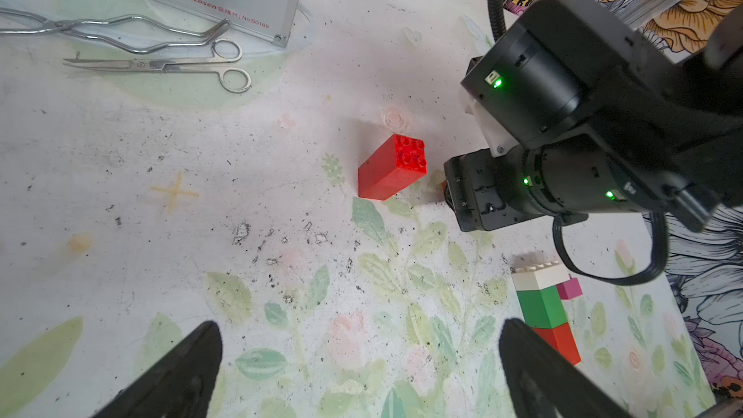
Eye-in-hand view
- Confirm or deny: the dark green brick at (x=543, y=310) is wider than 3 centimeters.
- Yes.
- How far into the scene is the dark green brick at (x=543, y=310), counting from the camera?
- 33 centimeters or so.
